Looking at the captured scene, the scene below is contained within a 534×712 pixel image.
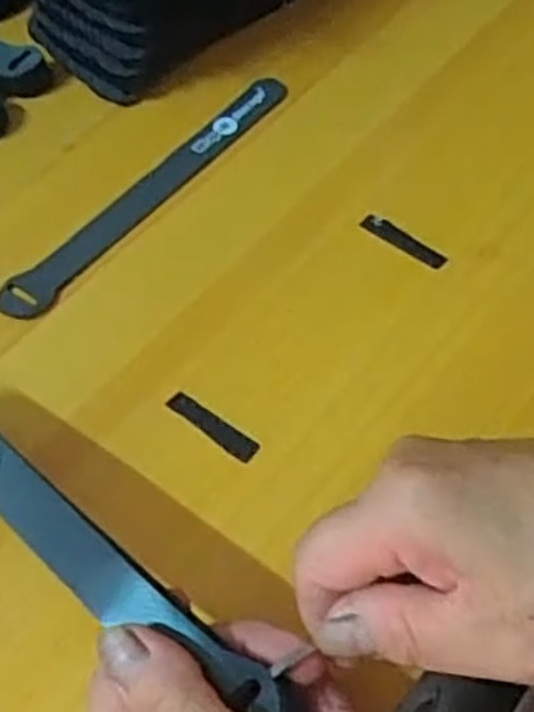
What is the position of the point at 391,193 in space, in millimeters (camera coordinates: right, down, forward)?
(62, -82, 446)

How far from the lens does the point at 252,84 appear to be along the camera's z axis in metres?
0.487

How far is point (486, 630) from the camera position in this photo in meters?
0.236

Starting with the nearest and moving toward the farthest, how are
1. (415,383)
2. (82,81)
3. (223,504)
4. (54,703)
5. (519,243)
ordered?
(54,703)
(223,504)
(415,383)
(519,243)
(82,81)

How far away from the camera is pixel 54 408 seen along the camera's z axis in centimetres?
37.5

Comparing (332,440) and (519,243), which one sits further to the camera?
(519,243)

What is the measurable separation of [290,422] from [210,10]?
0.819 ft

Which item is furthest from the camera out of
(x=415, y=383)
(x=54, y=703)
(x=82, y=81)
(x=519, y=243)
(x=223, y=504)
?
(x=82, y=81)

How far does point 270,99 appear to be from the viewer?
0.480 meters

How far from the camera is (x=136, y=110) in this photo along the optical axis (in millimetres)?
479

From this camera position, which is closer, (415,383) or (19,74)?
(415,383)

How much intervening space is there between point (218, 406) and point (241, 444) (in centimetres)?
2.1

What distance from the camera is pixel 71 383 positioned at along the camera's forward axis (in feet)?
1.247

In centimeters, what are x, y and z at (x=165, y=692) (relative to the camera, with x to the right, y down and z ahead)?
(-2.8, 9.2, 24.2)

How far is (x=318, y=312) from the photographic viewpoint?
0.410 m

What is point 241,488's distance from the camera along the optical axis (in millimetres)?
355

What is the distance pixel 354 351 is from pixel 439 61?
21.0cm

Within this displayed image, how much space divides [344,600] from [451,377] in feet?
0.501

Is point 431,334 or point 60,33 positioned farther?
point 60,33

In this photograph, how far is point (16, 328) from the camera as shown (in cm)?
39.5

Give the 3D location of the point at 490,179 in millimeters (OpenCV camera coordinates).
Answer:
(113, -90, 457)

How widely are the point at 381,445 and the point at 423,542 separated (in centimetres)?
13.2

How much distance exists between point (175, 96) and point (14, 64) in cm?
8.9
